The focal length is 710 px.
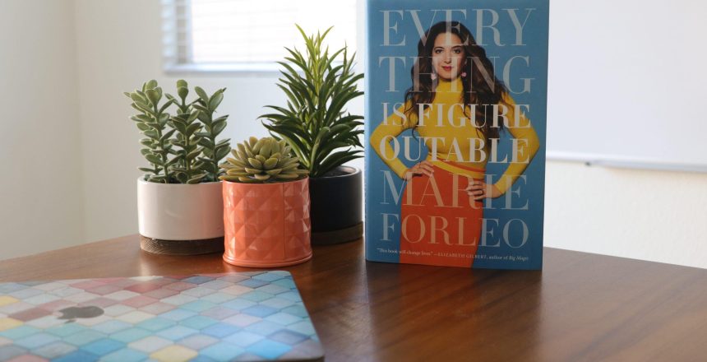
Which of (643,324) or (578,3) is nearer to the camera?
(643,324)

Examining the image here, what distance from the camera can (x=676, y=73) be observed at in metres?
1.66

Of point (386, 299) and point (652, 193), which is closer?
point (386, 299)

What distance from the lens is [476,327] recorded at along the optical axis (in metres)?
0.63

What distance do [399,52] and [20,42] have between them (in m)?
2.10

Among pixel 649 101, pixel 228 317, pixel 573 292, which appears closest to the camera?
pixel 228 317

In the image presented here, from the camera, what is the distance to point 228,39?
2.49 metres

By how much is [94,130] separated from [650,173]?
78.9 inches

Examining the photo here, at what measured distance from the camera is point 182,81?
0.86 m

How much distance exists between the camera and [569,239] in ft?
6.13

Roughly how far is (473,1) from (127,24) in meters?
2.09

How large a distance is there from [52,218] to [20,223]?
0.48ft

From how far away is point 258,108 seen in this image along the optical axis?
2395 mm

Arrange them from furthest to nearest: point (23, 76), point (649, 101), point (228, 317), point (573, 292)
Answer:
point (23, 76)
point (649, 101)
point (573, 292)
point (228, 317)

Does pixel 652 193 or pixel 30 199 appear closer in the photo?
pixel 652 193

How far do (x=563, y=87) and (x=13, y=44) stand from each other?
184cm

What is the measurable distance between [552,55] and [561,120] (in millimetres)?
167

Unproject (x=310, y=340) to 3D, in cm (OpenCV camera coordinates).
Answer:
(-3, 12, 56)

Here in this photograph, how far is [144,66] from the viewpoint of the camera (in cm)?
259

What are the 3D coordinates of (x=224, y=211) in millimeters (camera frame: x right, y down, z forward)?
(-154, 36, 848)

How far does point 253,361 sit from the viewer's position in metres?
0.52

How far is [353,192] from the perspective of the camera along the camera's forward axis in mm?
926

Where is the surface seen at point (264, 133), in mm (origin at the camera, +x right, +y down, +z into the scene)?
(-301, -160, 2416)
